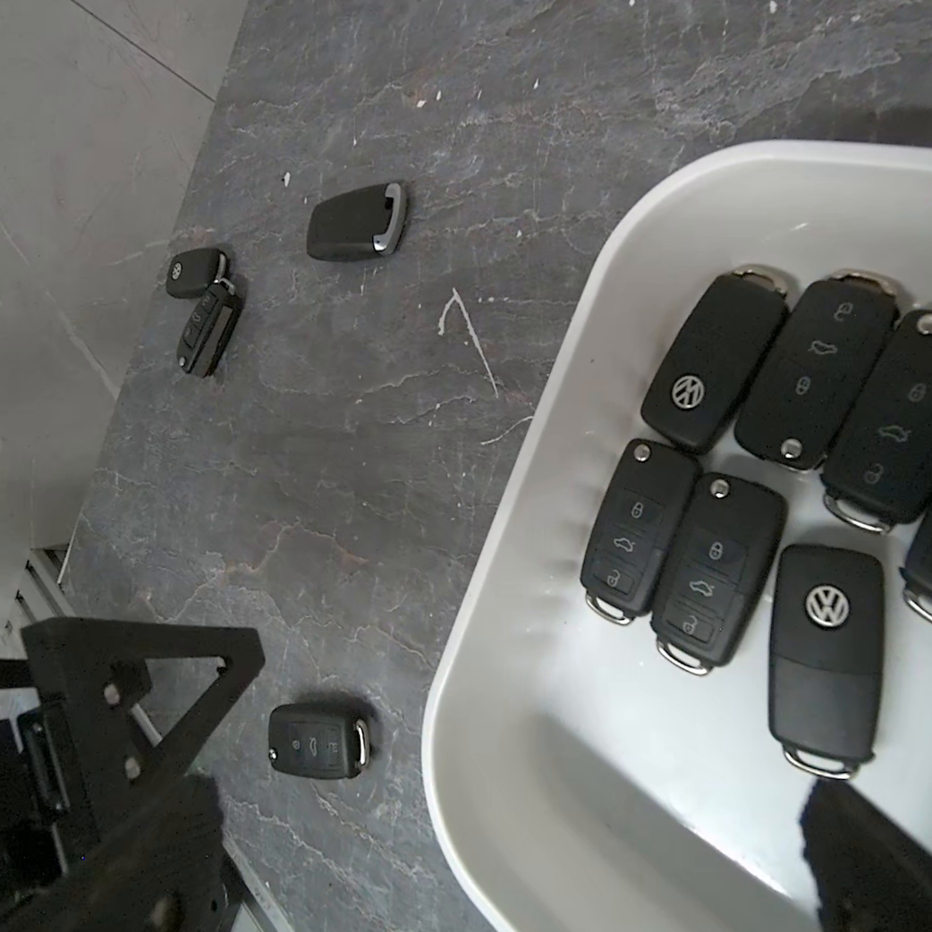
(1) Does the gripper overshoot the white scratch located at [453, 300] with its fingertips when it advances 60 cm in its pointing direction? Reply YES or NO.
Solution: YES.
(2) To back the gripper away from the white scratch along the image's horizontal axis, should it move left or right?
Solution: Right.
